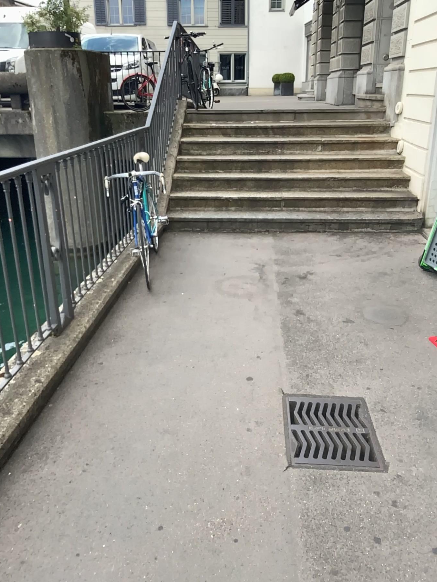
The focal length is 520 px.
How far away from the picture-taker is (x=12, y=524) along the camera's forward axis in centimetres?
192

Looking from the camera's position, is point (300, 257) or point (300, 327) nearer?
point (300, 327)

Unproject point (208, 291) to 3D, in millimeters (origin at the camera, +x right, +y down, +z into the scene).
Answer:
(-80, 5, 4071)

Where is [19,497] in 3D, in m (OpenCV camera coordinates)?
(-0.78, 0.81, 2.04)

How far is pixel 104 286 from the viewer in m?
3.73

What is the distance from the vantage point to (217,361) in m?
3.04

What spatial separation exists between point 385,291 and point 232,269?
130cm

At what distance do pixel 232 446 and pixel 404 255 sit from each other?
3148mm

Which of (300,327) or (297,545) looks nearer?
(297,545)

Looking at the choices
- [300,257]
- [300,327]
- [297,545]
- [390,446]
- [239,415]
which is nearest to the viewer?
[297,545]

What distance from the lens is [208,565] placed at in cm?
176

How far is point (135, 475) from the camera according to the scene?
2160mm

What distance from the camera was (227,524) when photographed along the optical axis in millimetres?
1918

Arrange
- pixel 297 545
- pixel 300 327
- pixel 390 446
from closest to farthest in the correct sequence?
pixel 297 545, pixel 390 446, pixel 300 327

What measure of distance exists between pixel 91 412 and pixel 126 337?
2.71 feet

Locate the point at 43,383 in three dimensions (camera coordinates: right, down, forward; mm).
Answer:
(-887, 470, 2629)

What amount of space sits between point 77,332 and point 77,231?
71cm

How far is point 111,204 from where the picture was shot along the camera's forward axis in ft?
13.8

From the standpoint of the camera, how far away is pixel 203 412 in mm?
2577

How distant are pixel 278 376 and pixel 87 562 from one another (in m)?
1.44

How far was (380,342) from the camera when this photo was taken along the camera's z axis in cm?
324

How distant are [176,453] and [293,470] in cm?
51
